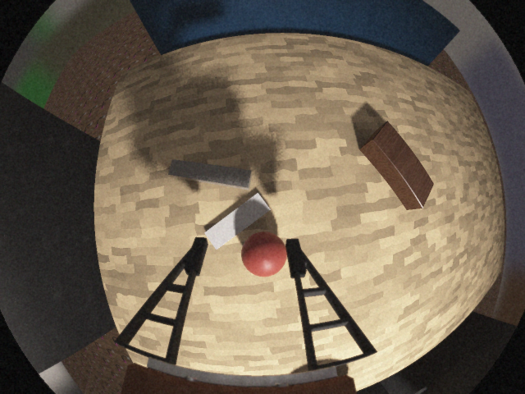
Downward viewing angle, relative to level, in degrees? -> Roughly 83 deg
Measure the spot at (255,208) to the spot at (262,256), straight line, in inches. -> Roughly 2.1 inches
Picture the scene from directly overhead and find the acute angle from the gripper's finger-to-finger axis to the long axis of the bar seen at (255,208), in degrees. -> Roughly 37 deg
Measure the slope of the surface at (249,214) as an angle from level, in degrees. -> Roughly 0 deg
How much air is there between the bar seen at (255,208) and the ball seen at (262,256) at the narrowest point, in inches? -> Roughly 0.5 inches
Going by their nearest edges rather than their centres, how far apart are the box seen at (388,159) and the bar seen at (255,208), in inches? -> Roughly 4.9 inches
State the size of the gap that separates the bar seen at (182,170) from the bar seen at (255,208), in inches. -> Roughly 0.3 inches
